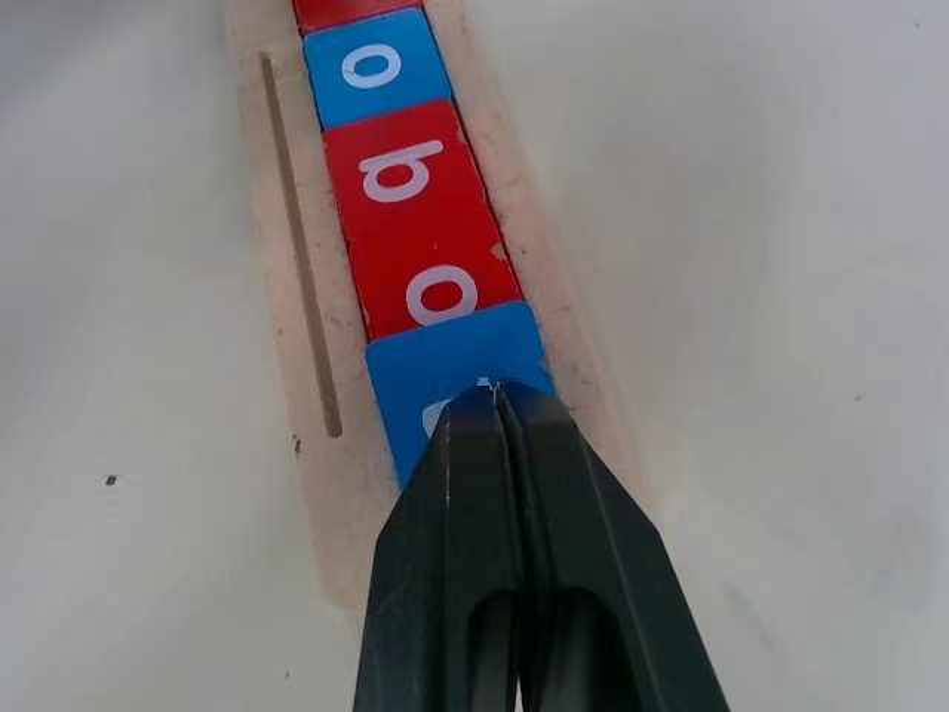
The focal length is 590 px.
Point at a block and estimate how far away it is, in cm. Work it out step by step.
Pixel: (377, 66)
Opposite edges: (312, 82), (438, 50)
Size in pixels = √((438 − 312)² + (82 − 50)²) = 130 px
Physical size ≈ 3.3 cm
Depth = focal length × physical size ÷ size in pixels = 590 × 3.3 ÷ 130 = 15.0 cm
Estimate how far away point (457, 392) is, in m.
0.103
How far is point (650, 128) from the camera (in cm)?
15.0
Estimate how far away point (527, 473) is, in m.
0.068
